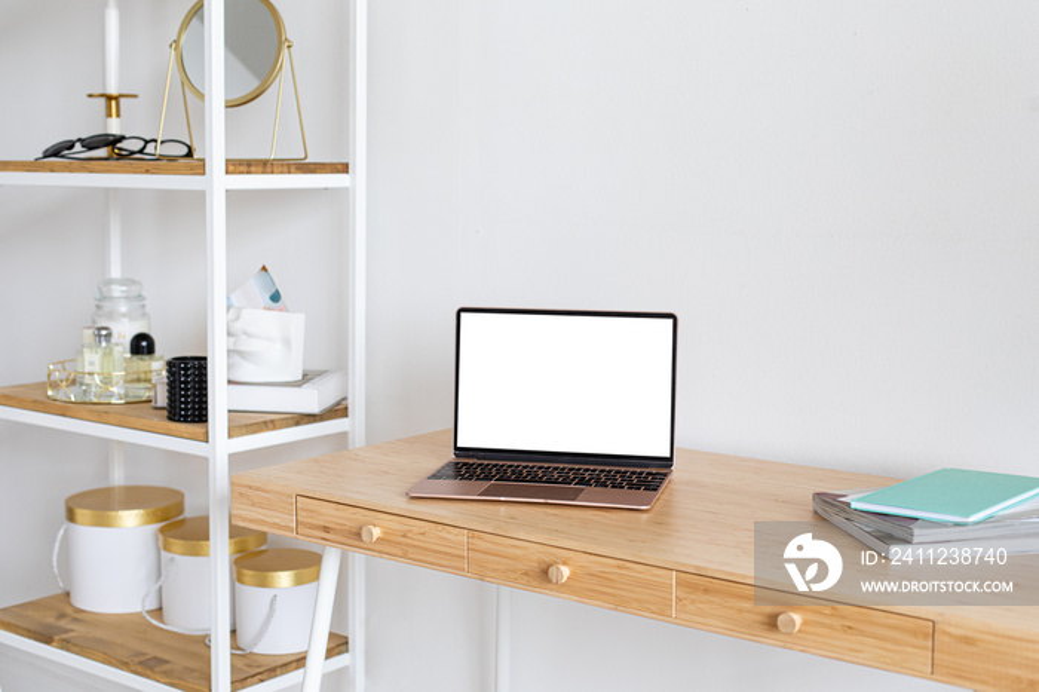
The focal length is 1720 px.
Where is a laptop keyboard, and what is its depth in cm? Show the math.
Position in the image: (551, 475)
Endpoints: (435, 472), (664, 478)
Size in the image = √((664 − 435)² + (478 − 472)²) = 229 px
True size ≈ 26.1 cm
Distance = focal length × true size / size in the image = 1720 × 26.1 / 229 = 196.0 cm
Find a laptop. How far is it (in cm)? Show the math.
Position in the image: (560, 409)
Endpoints: (408, 492), (673, 388)
Size in the image = √((673 − 408)² + (492 − 388)²) = 285 px
True size ≈ 33.2 cm
Distance = focal length × true size / size in the image = 1720 × 33.2 / 285 = 200.4 cm
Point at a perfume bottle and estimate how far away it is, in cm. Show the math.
Position in the image: (101, 369)
Endpoints: (98, 327), (103, 401)
Size in the image = √((103 − 98)² + (401 − 327)²) = 74 px
True size ≈ 10.2 cm
Distance = focal length × true size / size in the image = 1720 × 10.2 / 74 = 237.1 cm
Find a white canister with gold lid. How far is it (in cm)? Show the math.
Position in the image: (116, 545)
Endpoints: (89, 611), (140, 486)
Size in the image = √((140 − 89)² + (611 − 486)²) = 135 px
True size ≈ 19.1 cm
Distance = focal length × true size / size in the image = 1720 × 19.1 / 135 = 243.3 cm
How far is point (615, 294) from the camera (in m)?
2.173
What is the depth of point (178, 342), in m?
2.609
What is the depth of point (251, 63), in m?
2.333
